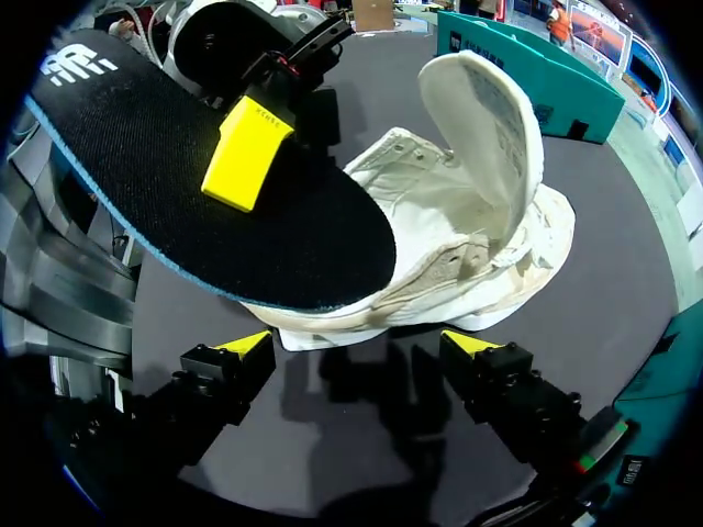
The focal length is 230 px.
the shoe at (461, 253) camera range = 8.4cm
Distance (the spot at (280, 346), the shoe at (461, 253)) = 16.7cm
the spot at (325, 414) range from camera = 15.4cm
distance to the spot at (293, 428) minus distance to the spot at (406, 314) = 4.0cm
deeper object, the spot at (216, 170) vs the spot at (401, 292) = The spot at (401, 292)
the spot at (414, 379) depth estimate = 15.9cm
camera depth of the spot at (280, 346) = 18.4cm
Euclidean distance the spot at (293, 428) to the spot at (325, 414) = 3.3cm
